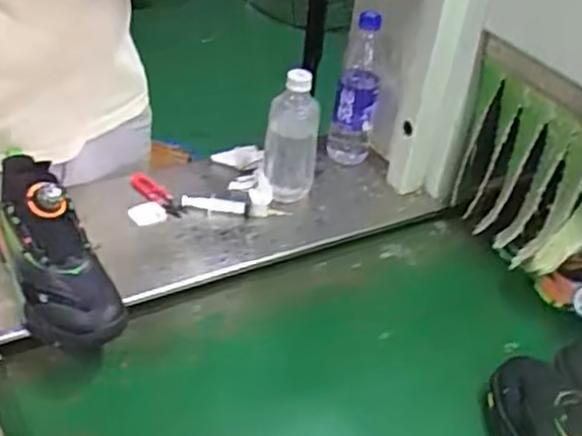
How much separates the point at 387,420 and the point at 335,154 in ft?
1.545

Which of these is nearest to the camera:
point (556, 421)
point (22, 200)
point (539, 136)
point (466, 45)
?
point (556, 421)

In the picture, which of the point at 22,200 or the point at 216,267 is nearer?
the point at 22,200

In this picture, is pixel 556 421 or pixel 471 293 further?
pixel 471 293

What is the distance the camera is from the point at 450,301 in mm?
891

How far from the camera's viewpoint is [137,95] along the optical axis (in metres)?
0.988

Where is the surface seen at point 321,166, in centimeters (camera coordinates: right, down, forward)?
(4.5, -7.6, 106.5)

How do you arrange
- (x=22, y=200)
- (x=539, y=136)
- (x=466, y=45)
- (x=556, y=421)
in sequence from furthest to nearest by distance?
(x=466, y=45)
(x=539, y=136)
(x=22, y=200)
(x=556, y=421)

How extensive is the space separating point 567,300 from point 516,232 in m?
0.104

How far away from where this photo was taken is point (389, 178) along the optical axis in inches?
40.76

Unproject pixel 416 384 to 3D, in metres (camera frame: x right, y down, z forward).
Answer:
(0.133, 0.176, 0.758)

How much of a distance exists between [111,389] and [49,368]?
7.6 cm

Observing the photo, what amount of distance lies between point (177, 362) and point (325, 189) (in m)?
0.338

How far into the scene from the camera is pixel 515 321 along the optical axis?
877mm

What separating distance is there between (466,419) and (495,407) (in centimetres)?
3.3

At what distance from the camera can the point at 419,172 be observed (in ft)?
3.329

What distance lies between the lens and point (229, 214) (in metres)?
0.933

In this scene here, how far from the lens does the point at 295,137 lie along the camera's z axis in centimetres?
92.3

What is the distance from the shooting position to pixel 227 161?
1.011m

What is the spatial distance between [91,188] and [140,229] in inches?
3.88

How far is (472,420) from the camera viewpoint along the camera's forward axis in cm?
74.8

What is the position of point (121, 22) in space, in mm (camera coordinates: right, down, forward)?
(-209, -240, 903)

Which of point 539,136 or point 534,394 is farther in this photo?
point 539,136
